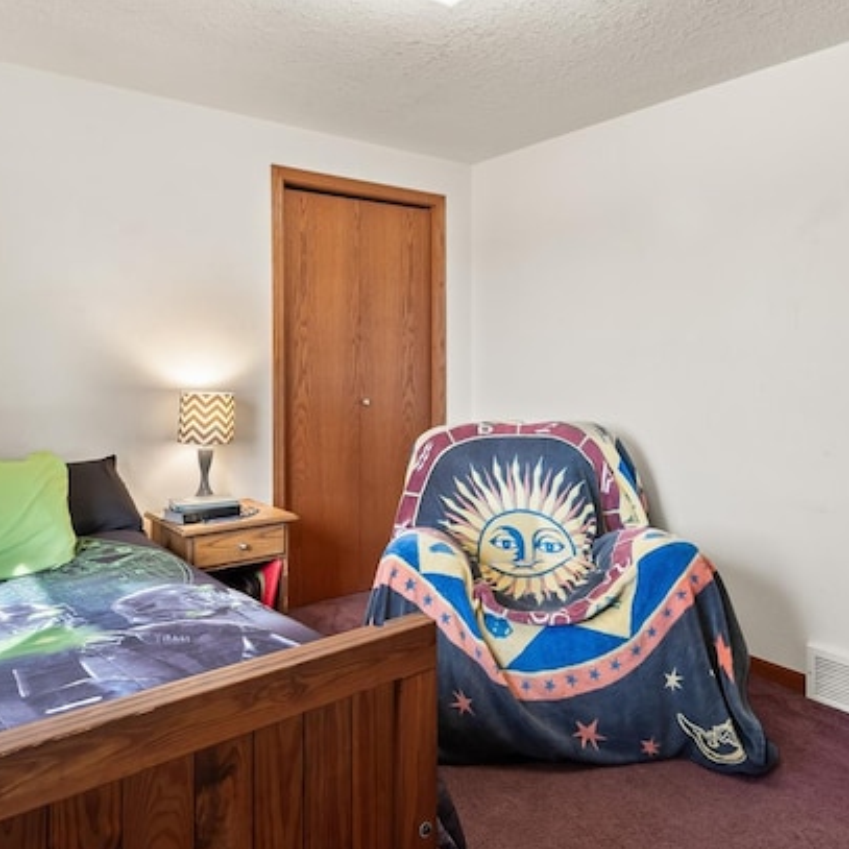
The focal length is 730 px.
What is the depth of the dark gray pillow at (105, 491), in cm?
259.0
